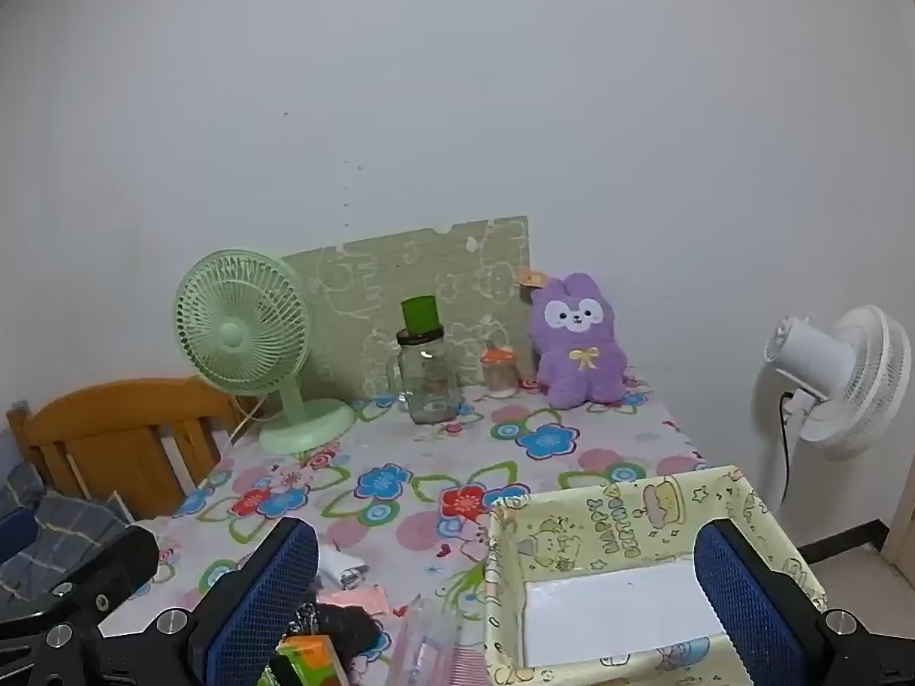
I'd like to know the width of the purple plush bunny. Answer in centimeters. A rough figure will do. Don't use digits.
twelve centimetres
Judging from the image, how far is the white floor fan seen at 848,370 from the purple plush bunny seen at 581,363 (centimeters)? A rough figure will do. Don't use digits.
forty-eight centimetres
Figure out whether the yellow-green party-print box or the white floor fan is nearer the camera.
the yellow-green party-print box
